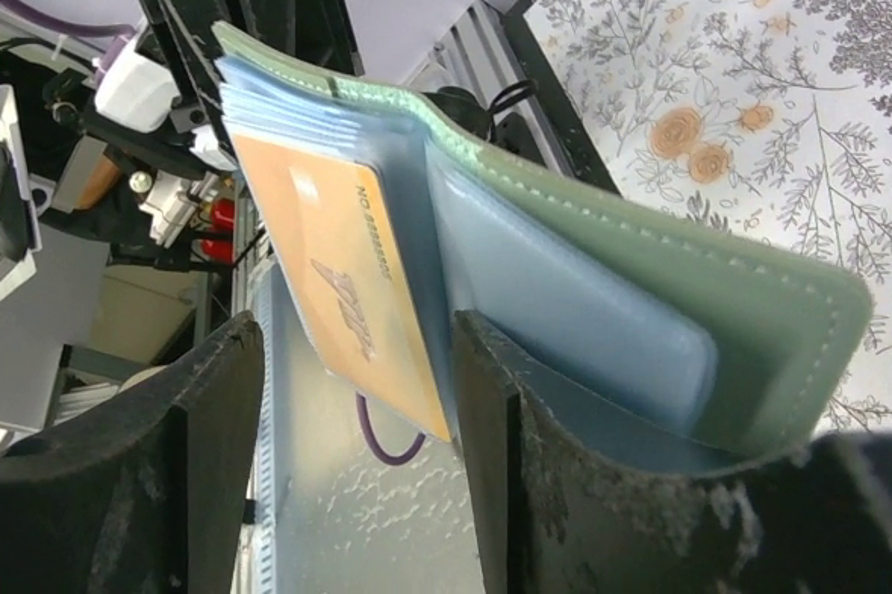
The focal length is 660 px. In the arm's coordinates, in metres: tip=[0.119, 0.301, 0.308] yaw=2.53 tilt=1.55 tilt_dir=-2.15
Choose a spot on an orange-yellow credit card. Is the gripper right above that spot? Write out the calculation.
Orange-yellow credit card: pixel (349, 276)
Going straight down, the gripper lands at: (384, 328)
Error right in the image ≈ 0.000 m
Error up in the image ≈ 0.011 m
Image right, in the arm's axes = (cos(yaw), sin(yaw)) = (cos(2.53), sin(2.53)) = (-0.819, 0.574)
Image up, in the arm's axes = (-sin(yaw), cos(yaw)) = (-0.574, -0.819)
Move = error right · image right + error up · image up = 0.000 · (-0.819, 0.574) + 0.011 · (-0.574, -0.819) = (-0.006, -0.009) m
Target = tip + move = (0.119, 0.301) + (-0.006, -0.009) = (0.113, 0.292) m
Distance to move = √((-0.006)² + (-0.009)²) = 0.011 m
Lined up (within 0.02 m)? 0.011 < 0.02, so yes
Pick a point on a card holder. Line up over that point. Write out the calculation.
Card holder: pixel (651, 276)
Going straight down, the gripper lands at: (384, 328)
Error right in the image ≈ 0.066 m
Error up in the image ≈ -0.022 m, after correcting for the viewing angle (in raw pixels, the point is above the landing spot)
Image right, in the arm's axes = (cos(yaw), sin(yaw)) = (cos(2.53), sin(2.53)) = (-0.819, 0.574)
Image up, in the arm's axes = (-sin(yaw), cos(yaw)) = (-0.574, -0.819)
Move = error right · image right + error up · image up = 0.066 · (-0.819, 0.574) + (-0.022) · (-0.574, -0.819) = (-0.041, 0.056) m
Target = tip + move = (0.119, 0.301) + (-0.041, 0.056) = (0.078, 0.357) m
Distance to move = √((-0.041)² + 0.056²) = 0.069 m
Already lined up (within 0.02 m)? 0.069 ≥ 0.02, so no
